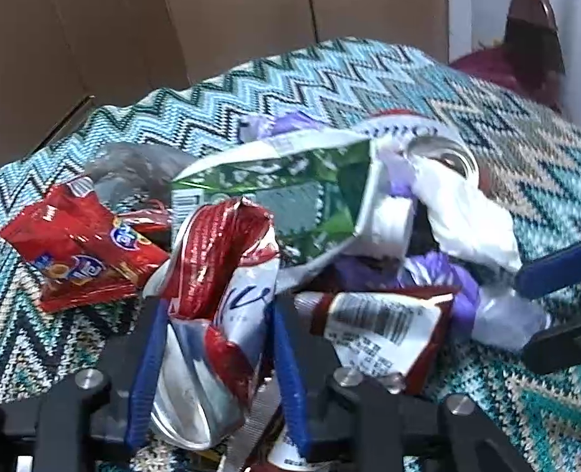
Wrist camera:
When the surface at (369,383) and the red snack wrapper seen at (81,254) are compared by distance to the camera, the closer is the surface at (369,383).
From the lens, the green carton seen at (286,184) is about 0.177 m away.
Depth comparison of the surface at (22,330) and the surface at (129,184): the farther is the surface at (129,184).
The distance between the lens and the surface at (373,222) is 0.152 m.
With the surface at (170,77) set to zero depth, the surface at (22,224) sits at -0.880 m.
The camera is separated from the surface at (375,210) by 0.153 m.
